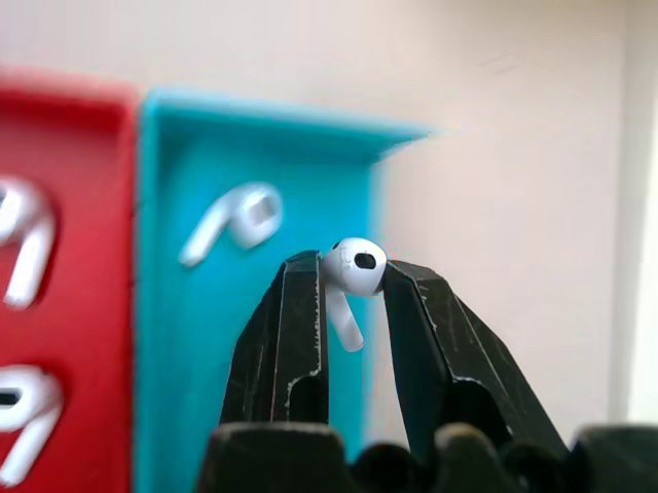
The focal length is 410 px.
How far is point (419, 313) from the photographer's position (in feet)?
0.243

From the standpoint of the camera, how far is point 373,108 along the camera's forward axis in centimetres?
14.0

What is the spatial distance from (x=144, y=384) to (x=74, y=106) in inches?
3.00

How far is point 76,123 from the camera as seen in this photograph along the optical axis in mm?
106

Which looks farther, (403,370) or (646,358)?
(646,358)

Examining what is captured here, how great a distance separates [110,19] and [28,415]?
0.349 ft

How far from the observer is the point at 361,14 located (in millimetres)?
138

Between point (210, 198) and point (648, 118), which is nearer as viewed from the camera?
point (210, 198)

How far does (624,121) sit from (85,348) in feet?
0.797

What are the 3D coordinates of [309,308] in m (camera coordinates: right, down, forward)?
(-0.002, 0.011, 0.071)

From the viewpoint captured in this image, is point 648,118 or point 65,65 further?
point 648,118

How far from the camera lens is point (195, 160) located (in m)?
0.119

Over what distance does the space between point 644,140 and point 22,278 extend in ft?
0.862

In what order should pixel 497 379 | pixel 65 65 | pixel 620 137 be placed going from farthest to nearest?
1. pixel 620 137
2. pixel 65 65
3. pixel 497 379

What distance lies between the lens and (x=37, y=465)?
0.356ft

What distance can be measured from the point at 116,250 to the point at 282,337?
68 mm

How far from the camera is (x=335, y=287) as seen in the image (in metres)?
0.103

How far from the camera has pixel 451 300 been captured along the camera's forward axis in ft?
0.248

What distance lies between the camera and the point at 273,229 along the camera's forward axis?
0.129 meters

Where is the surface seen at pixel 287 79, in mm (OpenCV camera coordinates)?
(-11, -53, 129)

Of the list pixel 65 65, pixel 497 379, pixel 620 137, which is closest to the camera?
pixel 497 379

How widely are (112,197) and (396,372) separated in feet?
0.284

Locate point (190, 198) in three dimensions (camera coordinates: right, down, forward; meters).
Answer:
(-0.039, -0.014, 0.120)
